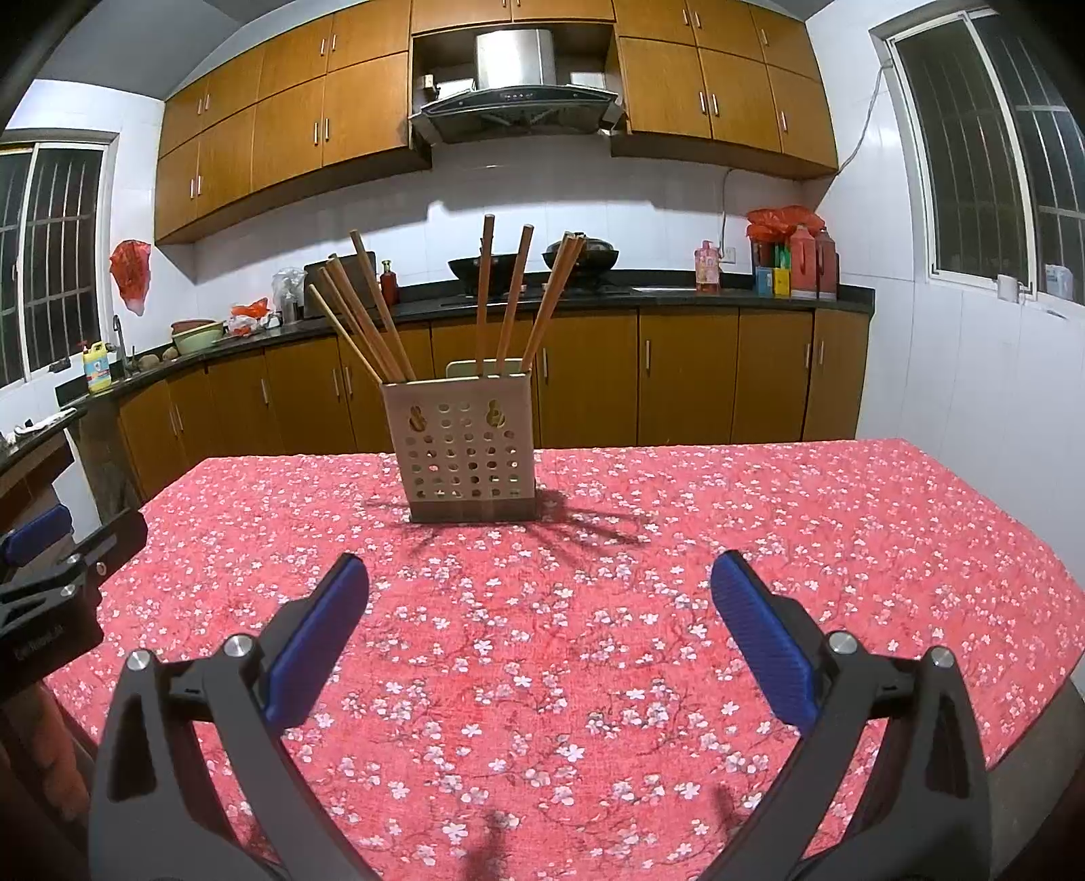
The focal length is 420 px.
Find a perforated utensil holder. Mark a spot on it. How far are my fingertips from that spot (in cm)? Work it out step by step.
Where the fingertips would meet: at (543, 556), depth ≈ 12.9 cm
Perforated utensil holder: at (461, 436), depth ≈ 36.1 cm
Forward = object depth − fingertip depth = 36.1 − 12.9 = 23.2 cm
Right of the fingertips ≈ -7.0 cm
Down from the fingertips ≈ -4.2 cm
Distance = √(forward² + right² + down²) = √(23.2² + (-7.0)² + (-4.2)²) = 24.6 cm
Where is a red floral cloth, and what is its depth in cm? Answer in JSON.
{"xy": [540, 699], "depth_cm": 21.1}
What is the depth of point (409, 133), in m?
1.310
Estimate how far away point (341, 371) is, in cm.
147.3
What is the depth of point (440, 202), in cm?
175.0
